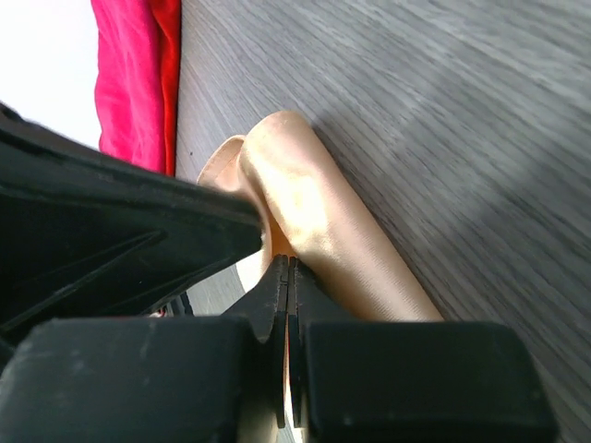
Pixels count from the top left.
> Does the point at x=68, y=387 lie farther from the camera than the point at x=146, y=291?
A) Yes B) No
B)
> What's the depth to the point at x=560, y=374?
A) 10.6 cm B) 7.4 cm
B)
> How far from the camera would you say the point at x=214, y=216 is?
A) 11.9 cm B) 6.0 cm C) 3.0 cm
A)
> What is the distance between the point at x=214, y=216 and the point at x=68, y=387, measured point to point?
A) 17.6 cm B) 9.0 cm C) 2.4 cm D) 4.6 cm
B)
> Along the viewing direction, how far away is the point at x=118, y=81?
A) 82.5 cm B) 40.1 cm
B)
